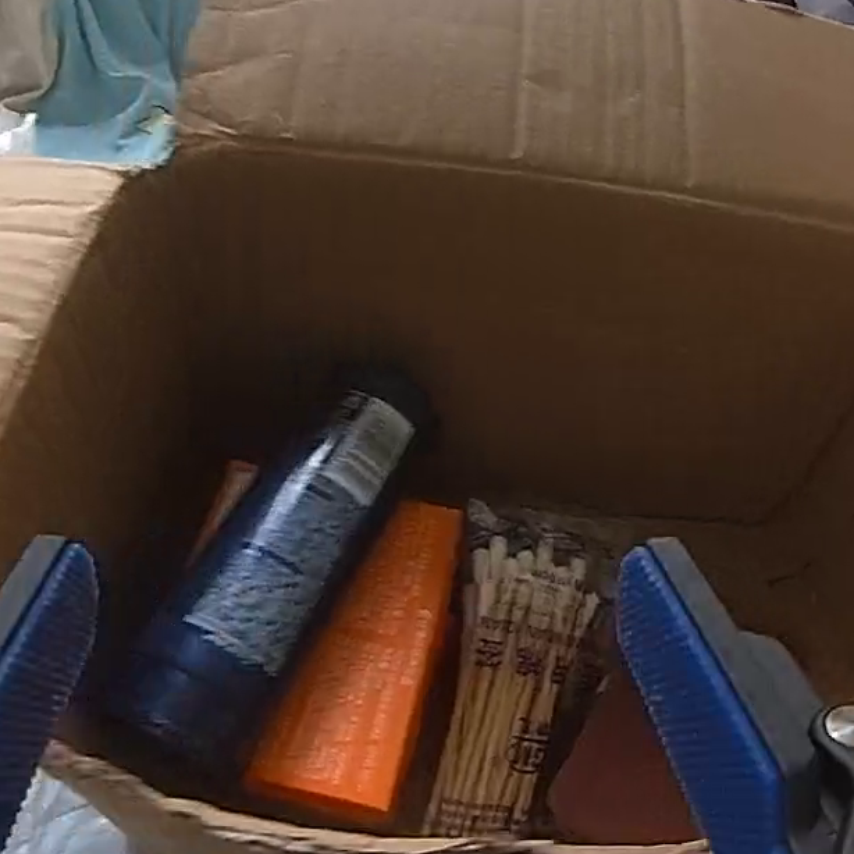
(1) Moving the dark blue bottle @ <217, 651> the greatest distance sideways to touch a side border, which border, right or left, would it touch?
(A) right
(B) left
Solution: A
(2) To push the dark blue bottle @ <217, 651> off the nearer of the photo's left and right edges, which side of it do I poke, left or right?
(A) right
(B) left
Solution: A
